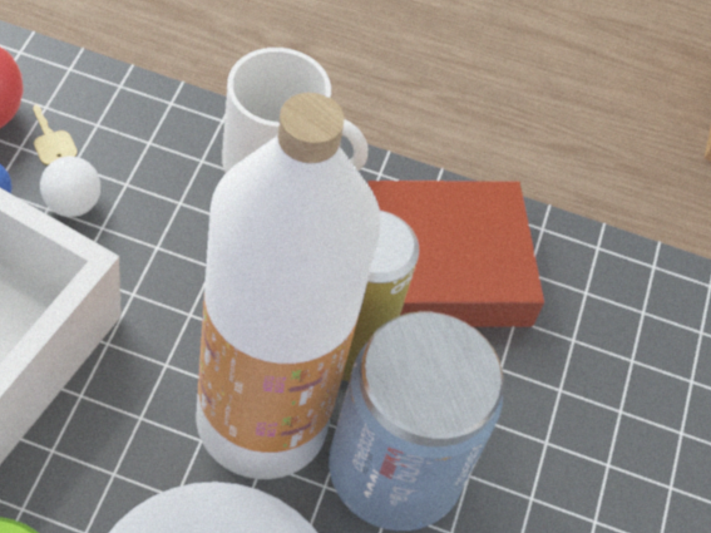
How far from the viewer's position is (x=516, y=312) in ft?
2.929

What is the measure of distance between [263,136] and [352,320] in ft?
0.760

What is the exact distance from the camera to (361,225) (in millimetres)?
632

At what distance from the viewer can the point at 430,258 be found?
2.923 feet

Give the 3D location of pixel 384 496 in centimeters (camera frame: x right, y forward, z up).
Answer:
(1.7, 76.8, -13.8)

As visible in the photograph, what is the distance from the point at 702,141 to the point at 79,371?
4.884ft

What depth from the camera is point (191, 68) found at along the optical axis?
80.30 inches

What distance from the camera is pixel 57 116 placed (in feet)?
3.146

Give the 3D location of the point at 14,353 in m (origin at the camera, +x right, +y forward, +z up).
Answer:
(-0.207, 0.760, -0.053)

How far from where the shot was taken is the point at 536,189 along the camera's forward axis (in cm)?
199.6

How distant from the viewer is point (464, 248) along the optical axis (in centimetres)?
90.0

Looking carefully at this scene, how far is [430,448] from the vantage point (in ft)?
2.346

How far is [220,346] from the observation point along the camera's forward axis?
2.317 ft

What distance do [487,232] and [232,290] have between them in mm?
306

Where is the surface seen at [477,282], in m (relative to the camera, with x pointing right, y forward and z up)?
(0.084, 0.885, -0.011)
